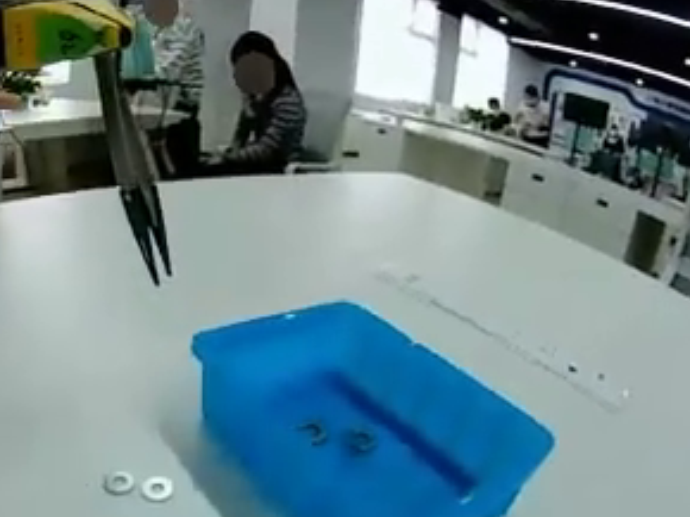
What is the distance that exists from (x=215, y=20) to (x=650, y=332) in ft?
15.84

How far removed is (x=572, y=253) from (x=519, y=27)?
21.458 ft

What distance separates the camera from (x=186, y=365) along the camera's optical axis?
0.32m

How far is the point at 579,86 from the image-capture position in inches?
237.77

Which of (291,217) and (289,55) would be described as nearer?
(291,217)

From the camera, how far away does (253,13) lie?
4.33 m

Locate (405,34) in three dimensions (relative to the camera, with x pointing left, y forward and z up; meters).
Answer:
(-0.838, 5.659, 2.711)

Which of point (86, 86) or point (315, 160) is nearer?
point (315, 160)

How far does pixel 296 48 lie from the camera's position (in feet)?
13.43

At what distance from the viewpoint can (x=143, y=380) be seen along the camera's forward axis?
29.4 cm

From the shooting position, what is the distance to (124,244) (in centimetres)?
51.6

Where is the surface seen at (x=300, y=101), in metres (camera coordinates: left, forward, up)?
(0.176, 2.242, 0.728)

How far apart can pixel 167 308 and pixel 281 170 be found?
6.183ft

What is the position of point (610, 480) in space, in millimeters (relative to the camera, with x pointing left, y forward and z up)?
(-188, 283, -135)

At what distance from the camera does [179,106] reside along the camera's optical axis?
2.38 m

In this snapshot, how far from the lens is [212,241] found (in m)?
0.56

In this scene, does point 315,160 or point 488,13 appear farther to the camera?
point 488,13

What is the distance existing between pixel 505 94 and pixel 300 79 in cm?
360.0

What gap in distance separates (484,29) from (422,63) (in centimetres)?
120.6

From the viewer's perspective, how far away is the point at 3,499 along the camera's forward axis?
6.93 inches

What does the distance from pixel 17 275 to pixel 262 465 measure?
33.8cm

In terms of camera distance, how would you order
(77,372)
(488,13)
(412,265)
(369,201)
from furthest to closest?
1. (488,13)
2. (369,201)
3. (412,265)
4. (77,372)

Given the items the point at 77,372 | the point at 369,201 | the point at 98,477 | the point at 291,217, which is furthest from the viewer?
the point at 369,201
